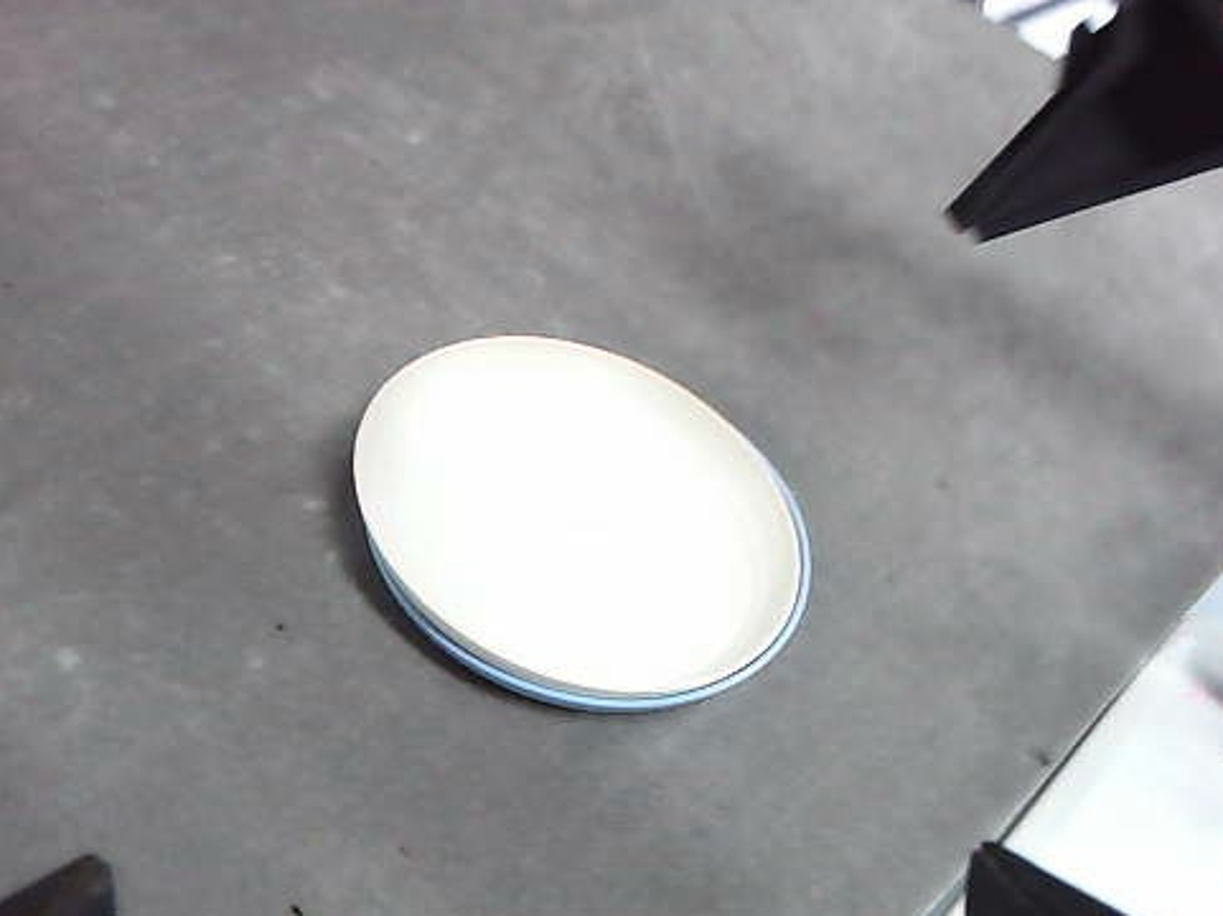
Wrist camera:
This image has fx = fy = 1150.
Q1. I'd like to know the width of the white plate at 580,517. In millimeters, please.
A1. 206 millimeters

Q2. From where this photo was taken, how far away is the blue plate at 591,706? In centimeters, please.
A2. 45.8 centimeters

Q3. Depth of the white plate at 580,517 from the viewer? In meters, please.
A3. 0.524 meters

